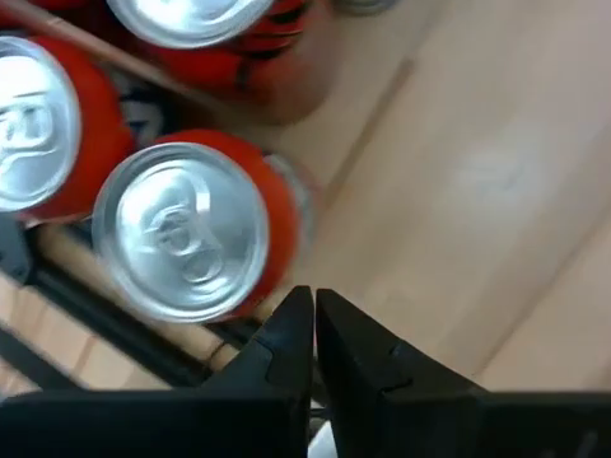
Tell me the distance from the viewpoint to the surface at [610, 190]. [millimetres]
Maybe 257 mm.
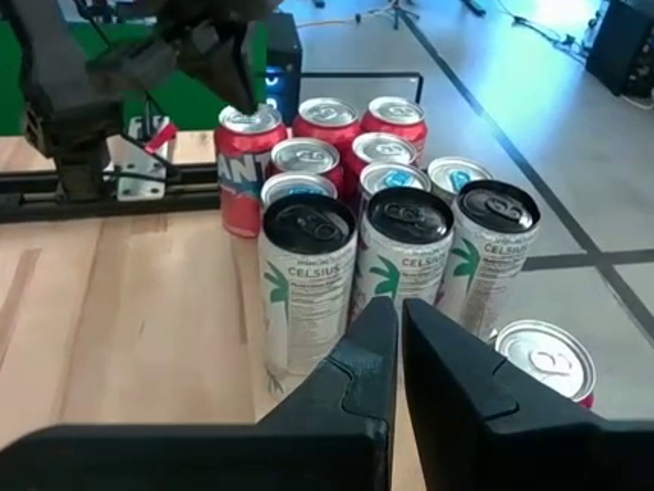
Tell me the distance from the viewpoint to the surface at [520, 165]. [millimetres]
Maybe 2310 mm.
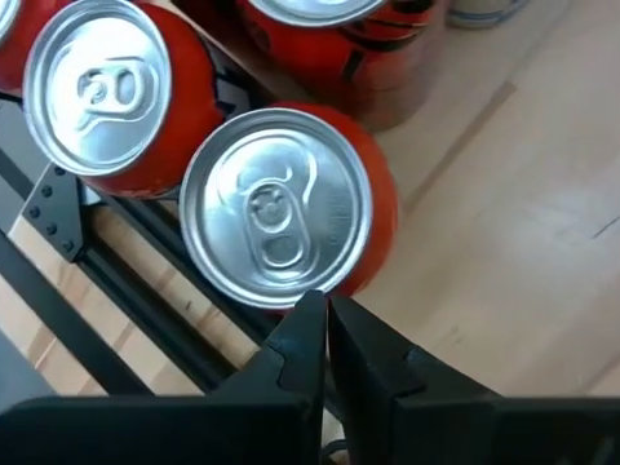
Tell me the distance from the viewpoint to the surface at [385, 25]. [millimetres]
Maybe 110 mm.
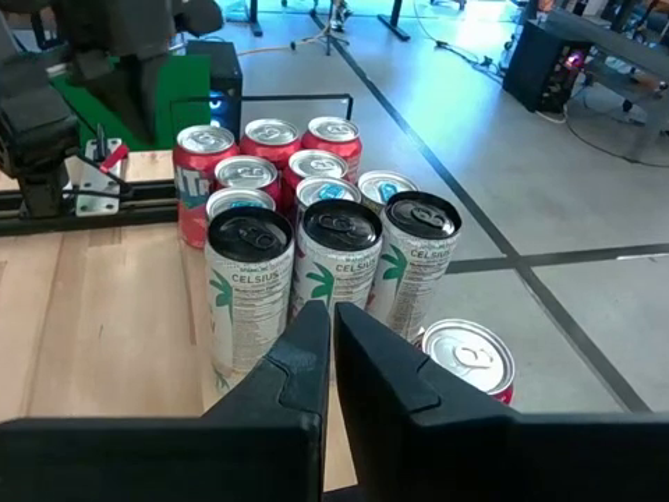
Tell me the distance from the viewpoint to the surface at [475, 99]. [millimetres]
Maybe 3307 mm.
